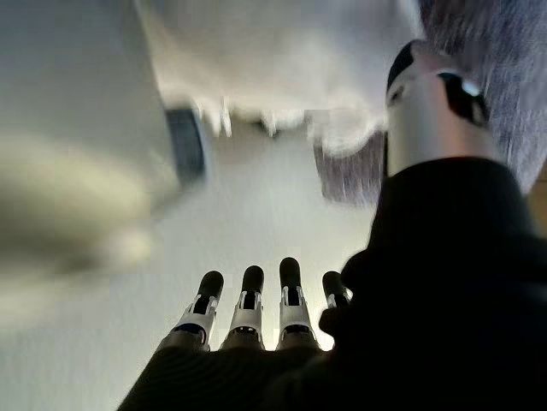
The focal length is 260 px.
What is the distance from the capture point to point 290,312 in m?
0.11

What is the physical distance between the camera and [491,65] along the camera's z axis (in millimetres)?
140

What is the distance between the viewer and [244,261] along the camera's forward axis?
0.50m

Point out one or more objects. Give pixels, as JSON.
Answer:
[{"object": "cushion", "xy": [256, 51]}]

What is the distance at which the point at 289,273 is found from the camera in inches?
5.15

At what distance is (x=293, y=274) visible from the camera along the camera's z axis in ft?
0.43

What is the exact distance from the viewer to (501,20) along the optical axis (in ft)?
0.42

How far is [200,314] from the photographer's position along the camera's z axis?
108mm

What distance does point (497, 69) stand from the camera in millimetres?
140
